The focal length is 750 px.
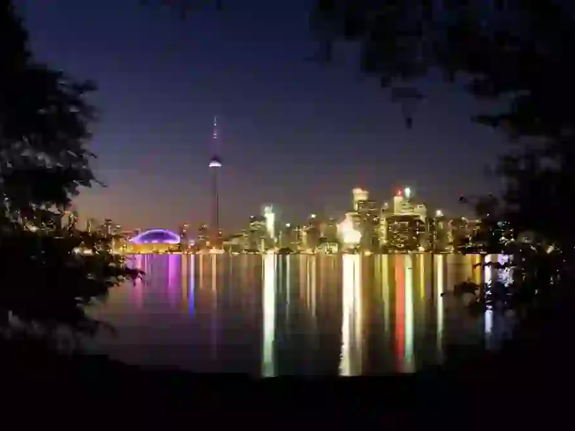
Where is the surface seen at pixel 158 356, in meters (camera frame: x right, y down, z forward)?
(-3.78, 4.12, 21.66)

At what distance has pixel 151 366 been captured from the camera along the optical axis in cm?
793

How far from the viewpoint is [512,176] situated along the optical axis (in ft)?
24.9

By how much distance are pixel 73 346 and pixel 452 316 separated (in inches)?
953

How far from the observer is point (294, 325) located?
31420 mm

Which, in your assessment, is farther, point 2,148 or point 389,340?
point 389,340

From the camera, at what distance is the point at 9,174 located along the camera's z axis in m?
9.66

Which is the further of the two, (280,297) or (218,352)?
(280,297)

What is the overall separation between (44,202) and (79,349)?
2017 millimetres

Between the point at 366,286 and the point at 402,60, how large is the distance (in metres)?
59.5

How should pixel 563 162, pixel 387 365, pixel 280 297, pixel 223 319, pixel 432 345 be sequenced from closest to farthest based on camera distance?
pixel 563 162
pixel 387 365
pixel 432 345
pixel 223 319
pixel 280 297

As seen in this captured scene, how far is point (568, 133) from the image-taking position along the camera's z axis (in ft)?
23.0

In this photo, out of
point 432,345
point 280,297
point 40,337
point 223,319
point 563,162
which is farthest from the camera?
point 280,297

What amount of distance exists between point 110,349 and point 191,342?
13.3 feet

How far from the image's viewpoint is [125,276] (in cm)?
1024

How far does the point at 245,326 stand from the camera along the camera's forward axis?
30.8 meters

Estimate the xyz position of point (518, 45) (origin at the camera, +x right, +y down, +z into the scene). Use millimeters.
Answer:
(2090, -1539, 6868)

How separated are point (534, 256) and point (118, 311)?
102 ft

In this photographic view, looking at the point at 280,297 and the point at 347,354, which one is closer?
the point at 347,354

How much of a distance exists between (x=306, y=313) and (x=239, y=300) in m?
10.1

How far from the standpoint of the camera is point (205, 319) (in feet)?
110

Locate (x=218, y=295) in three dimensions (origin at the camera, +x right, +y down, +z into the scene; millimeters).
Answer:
(-4785, 5543, 51680)

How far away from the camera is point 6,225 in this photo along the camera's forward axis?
31.1ft
